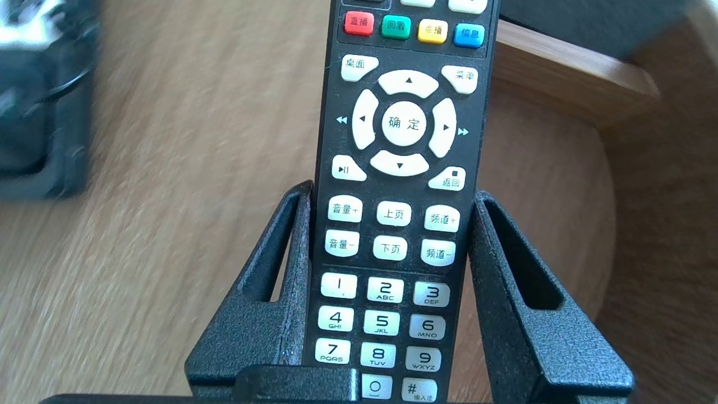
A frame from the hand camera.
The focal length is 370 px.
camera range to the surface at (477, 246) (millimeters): 105
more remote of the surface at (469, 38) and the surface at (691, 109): surface at (691, 109)
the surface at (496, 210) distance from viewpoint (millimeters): 108
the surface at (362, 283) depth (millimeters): 110
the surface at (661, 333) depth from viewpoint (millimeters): 204
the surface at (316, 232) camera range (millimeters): 110
